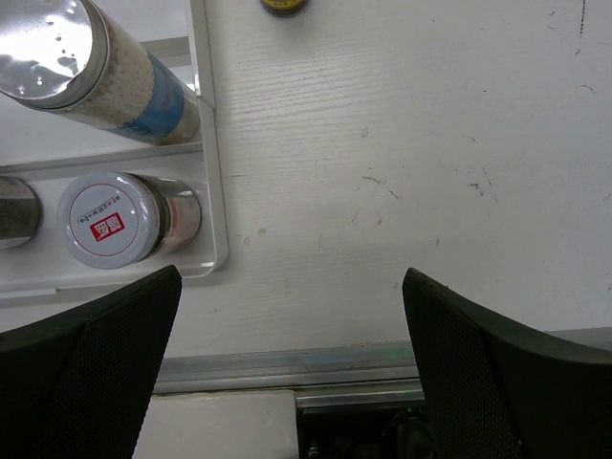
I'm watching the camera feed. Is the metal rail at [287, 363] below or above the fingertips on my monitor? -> Below.
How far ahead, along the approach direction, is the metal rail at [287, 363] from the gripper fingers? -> Around 4.0 cm.
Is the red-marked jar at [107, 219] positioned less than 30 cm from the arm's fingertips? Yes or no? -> Yes.
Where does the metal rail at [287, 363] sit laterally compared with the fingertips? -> Left 1.1 cm.
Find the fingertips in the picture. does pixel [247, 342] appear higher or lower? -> Lower.
